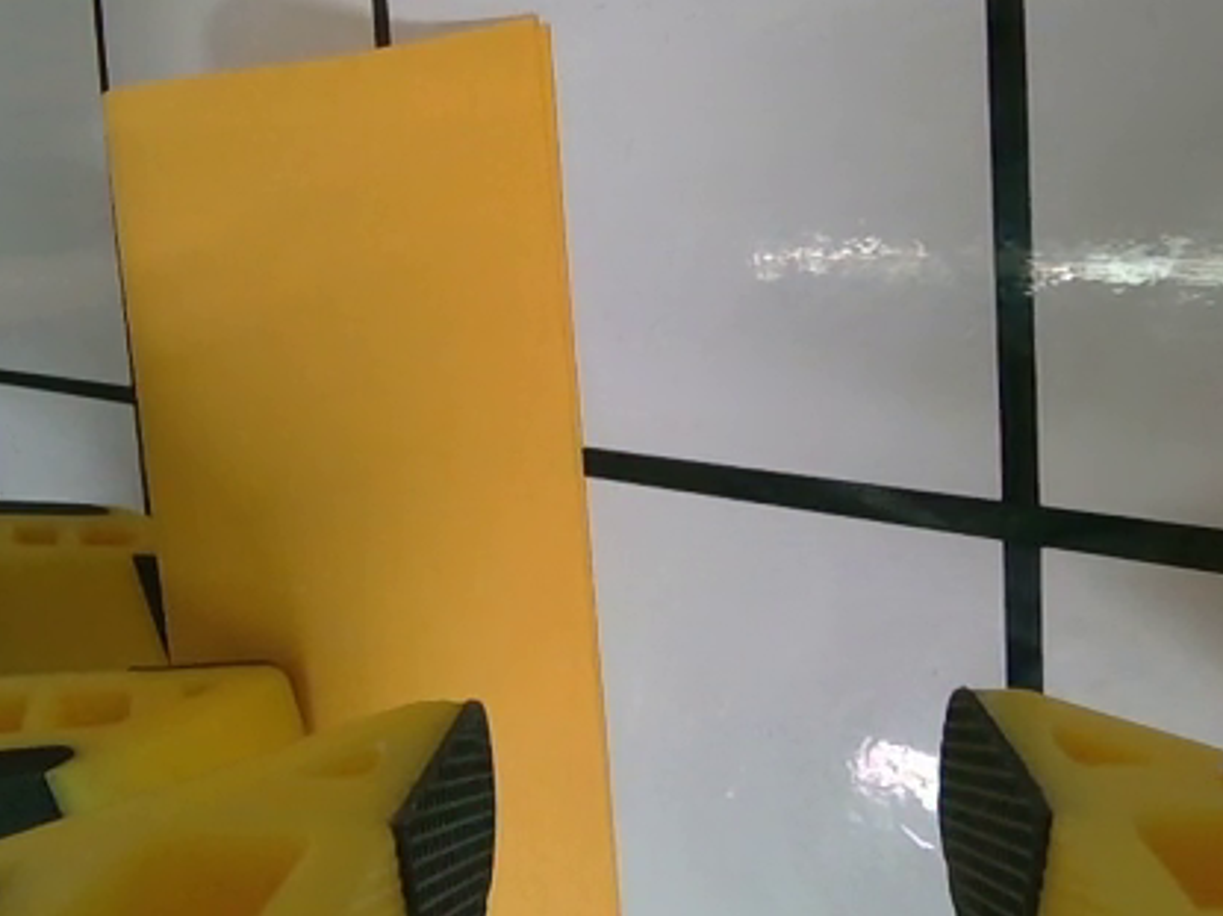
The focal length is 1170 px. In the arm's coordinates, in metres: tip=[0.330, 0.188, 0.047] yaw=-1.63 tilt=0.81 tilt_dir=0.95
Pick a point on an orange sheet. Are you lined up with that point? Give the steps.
Orange sheet: at (334, 225)
Going straight down, the gripper lands at: (947, 639)
Error right in the image ≈ -0.095 m
Error up in the image ≈ 0.046 m
Image right, in the arm's axes = (cos(yaw), sin(yaw)) = (cos(-1.63), sin(-1.63)) = (-0.059, -0.998)
Image up, in the arm's axes = (-sin(yaw), cos(yaw)) = (0.998, -0.059)
Move = error right * image right + error up * image up = -0.095 * (-0.059, -0.998) + 0.046 * (0.998, -0.059) = (0.052, 0.092) m
Goal = tip + move = (0.330, 0.188) + (0.052, 0.092) = (0.382, 0.280) m
Length of the move = sqrt(0.052^2 + 0.092^2) = 0.106 m
Lined up (within 0.02 m)? 0.106 >= 0.02, so no
